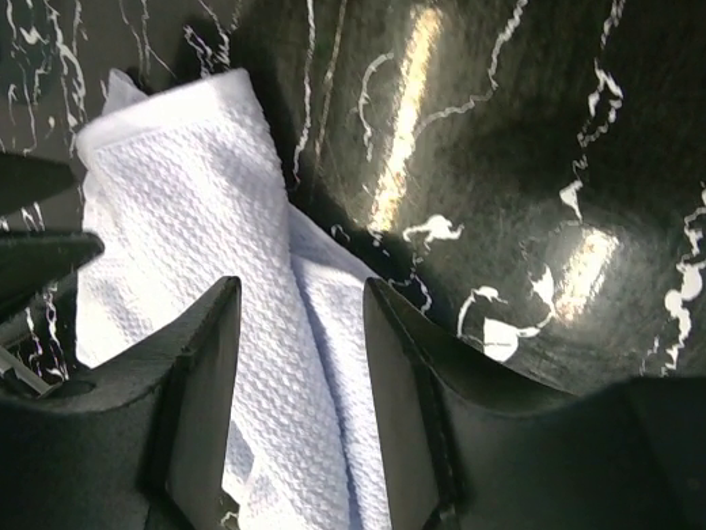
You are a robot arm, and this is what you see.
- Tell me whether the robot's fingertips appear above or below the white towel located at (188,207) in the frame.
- In the frame, the robot's fingertips are below the white towel located at (188,207).
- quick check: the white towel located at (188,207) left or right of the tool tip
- To bring the tool in line with the white towel located at (188,207), nudge it left.
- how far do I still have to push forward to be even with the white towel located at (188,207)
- To be level with the white towel located at (188,207), the gripper must still advance 62 millimetres.
